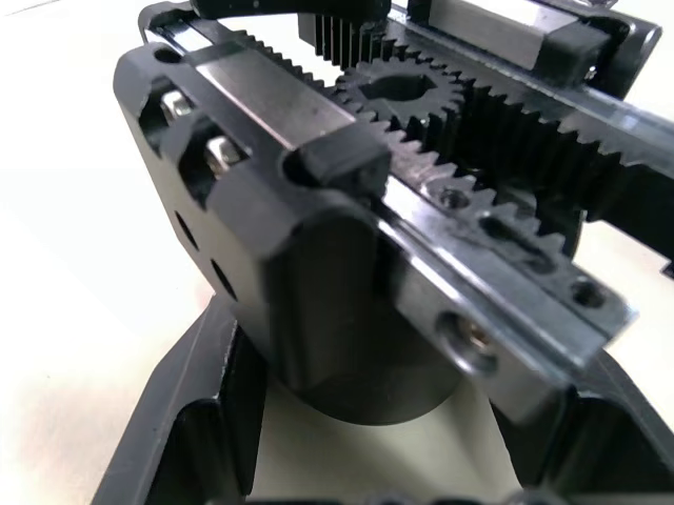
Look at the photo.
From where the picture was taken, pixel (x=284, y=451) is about 8.4 cm away.
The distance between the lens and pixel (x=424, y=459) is 8.5 cm.
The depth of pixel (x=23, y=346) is 9.3 cm.
